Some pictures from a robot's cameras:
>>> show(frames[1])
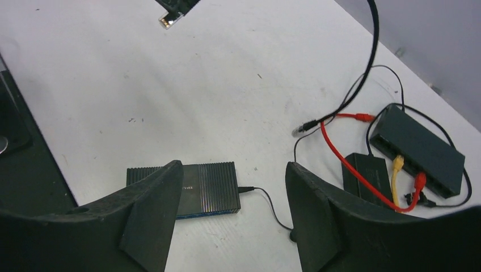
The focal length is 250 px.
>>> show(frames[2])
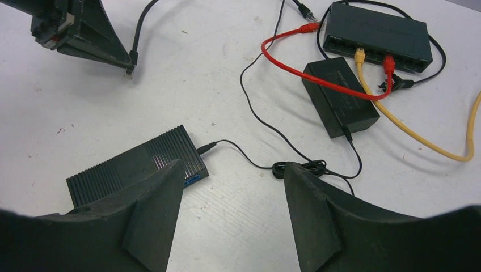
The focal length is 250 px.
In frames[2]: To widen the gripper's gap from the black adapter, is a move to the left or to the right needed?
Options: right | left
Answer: left
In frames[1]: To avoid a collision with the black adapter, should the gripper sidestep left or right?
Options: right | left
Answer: left
